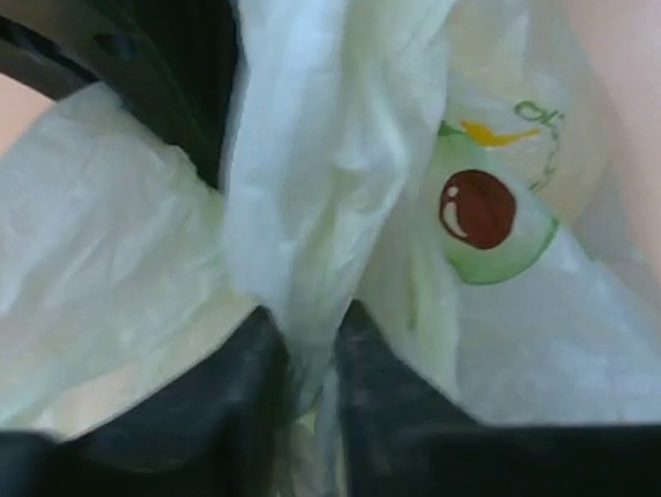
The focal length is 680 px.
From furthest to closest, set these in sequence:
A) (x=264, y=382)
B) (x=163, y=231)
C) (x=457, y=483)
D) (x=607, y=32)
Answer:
(x=607, y=32)
(x=163, y=231)
(x=264, y=382)
(x=457, y=483)

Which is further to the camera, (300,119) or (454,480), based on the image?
(300,119)

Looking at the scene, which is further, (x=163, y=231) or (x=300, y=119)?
(x=163, y=231)

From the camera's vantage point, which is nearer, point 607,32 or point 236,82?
point 236,82

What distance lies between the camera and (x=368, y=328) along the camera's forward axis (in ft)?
0.394

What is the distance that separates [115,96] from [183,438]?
0.102 m

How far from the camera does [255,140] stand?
0.407 ft

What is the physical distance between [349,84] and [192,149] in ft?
0.175

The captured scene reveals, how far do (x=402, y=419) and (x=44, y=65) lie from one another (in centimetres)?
11.1

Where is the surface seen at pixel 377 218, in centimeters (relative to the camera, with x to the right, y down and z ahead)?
(0.9, -0.6, 12.8)

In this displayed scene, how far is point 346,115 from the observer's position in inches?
4.91

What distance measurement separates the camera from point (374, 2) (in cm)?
12.1

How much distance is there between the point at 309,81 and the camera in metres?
0.120

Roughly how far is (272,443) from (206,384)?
2.5 centimetres

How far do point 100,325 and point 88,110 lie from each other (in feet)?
0.157

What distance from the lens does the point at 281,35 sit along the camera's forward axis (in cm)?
12.1

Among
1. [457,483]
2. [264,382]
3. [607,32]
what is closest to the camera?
[457,483]

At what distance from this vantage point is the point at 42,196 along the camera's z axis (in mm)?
146

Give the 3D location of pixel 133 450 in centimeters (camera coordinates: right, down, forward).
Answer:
(-2.0, 2.1, 7.0)

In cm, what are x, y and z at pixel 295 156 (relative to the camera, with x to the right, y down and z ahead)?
(-0.6, -1.7, 12.2)

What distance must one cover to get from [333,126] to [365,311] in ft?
0.117

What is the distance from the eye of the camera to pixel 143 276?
153 mm

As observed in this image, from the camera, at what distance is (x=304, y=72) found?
0.119 m
